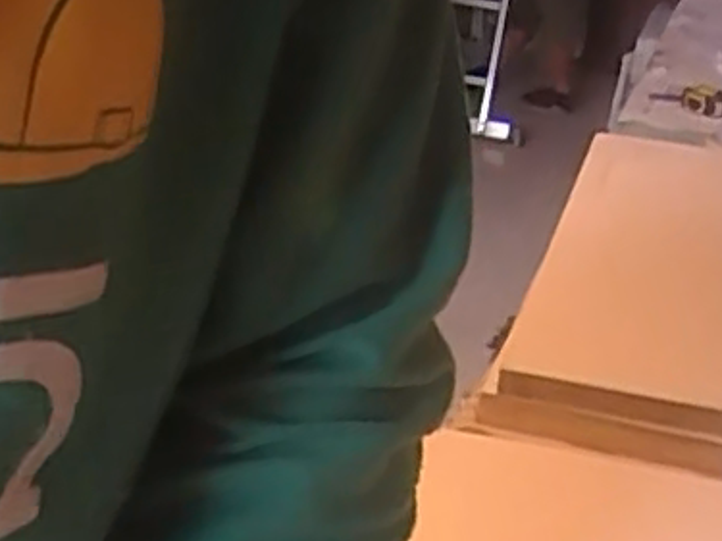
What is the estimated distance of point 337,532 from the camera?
0.32 metres

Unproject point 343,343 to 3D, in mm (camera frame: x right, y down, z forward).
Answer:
(-5, 21, 323)

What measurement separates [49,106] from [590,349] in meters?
1.06

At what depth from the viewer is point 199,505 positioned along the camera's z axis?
32.0 cm

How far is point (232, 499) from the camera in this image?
320mm

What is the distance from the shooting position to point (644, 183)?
51.78 inches

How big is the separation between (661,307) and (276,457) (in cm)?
92.8

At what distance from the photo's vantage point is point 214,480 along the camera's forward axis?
0.32 meters

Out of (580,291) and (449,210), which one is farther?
(580,291)

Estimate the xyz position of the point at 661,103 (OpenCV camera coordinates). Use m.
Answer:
(0.447, -0.250, 1.628)

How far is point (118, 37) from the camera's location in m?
0.22

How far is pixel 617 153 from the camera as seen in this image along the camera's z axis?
1.36 meters

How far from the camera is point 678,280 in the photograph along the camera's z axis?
1188mm

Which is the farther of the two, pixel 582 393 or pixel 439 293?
pixel 582 393

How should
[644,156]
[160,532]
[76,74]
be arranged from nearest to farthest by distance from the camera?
[76,74], [160,532], [644,156]

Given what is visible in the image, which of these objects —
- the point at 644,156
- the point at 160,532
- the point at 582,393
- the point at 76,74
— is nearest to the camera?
the point at 76,74

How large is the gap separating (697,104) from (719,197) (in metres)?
0.41

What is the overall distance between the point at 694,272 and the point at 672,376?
0.13 meters

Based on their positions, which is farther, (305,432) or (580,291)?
(580,291)

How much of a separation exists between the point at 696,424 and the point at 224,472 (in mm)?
470

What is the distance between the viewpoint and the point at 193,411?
32.5 cm

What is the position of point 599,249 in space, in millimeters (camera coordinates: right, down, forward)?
(280, -25, 1287)
